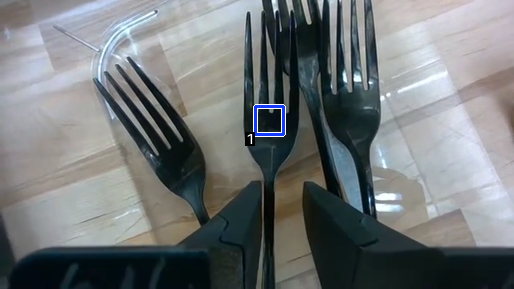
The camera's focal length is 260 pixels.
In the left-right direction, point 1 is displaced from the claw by 0.6 centimeters left.
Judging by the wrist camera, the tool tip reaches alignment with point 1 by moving up.
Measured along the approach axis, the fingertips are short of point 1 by 1.5 centimeters.
